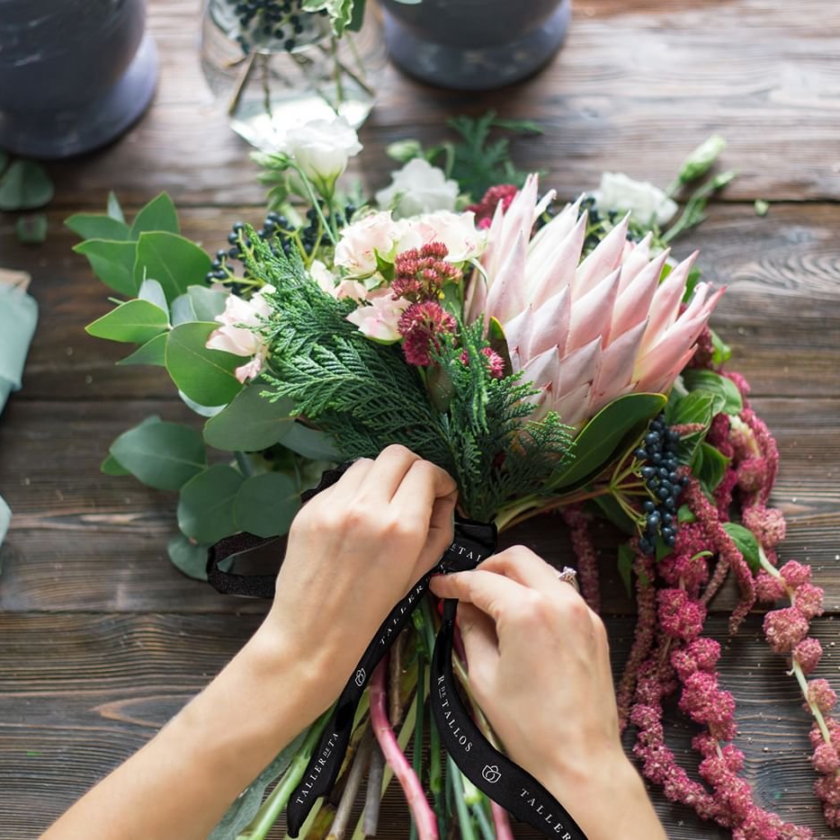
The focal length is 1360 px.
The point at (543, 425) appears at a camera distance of 26 in.
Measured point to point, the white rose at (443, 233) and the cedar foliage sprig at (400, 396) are 3 in apart.
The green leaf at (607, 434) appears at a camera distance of 27 in.
